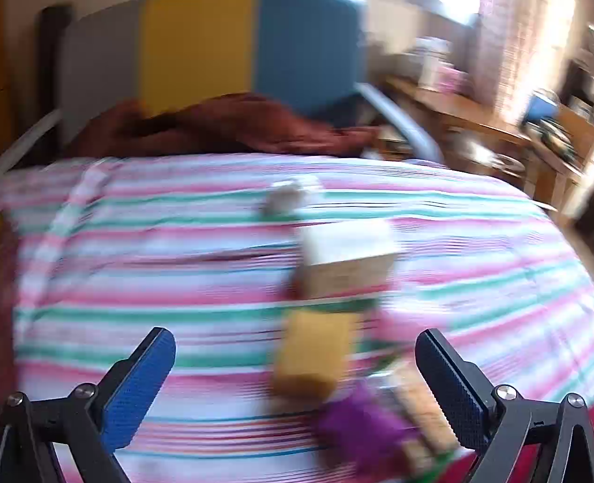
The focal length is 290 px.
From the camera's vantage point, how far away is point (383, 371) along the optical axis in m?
0.210

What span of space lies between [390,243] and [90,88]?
108.7cm

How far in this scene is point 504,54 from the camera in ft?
2.815

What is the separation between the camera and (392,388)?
7.74 inches

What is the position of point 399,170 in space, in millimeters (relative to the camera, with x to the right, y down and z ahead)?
(183, -128, 485)

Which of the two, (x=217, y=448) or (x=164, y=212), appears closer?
(x=217, y=448)

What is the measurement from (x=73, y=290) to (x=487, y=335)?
45.4 centimetres

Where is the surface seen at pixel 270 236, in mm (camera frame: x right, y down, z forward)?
(-30, -5, 334)

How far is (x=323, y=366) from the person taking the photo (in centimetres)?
19.5

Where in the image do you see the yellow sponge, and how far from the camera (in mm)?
(312,355), 201 mm

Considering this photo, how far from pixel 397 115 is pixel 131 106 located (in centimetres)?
71.2

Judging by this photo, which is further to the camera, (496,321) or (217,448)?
(496,321)

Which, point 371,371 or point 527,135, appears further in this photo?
point 527,135

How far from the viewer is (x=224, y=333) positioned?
0.789 feet

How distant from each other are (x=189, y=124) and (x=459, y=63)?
138.6cm

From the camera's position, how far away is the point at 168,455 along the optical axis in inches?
6.06

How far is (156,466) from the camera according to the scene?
145mm

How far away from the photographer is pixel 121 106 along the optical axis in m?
0.526
